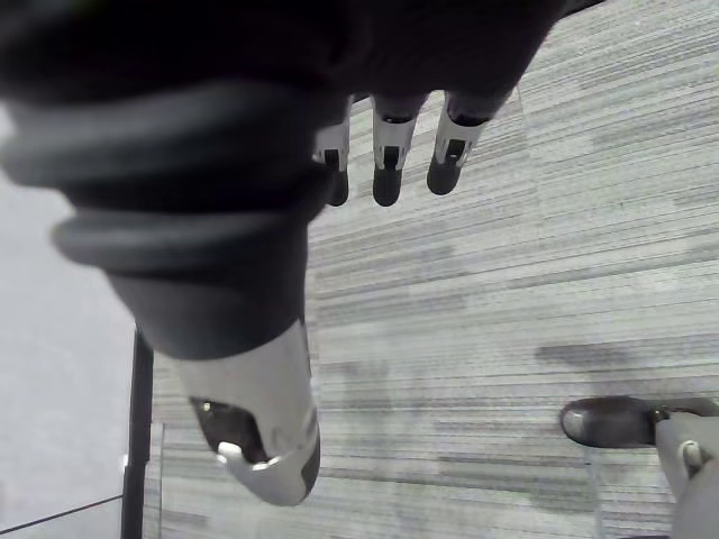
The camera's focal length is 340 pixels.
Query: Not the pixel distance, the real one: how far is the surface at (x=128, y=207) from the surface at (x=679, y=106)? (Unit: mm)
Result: around 836 millimetres
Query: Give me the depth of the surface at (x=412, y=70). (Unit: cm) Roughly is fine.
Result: around 5 centimetres
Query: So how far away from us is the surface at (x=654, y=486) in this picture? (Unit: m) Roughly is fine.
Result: around 0.48 metres
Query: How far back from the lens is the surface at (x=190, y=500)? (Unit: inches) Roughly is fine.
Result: around 34 inches
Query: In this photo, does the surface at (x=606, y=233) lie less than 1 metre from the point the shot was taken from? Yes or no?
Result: yes
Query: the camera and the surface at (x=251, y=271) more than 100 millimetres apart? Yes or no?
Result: no
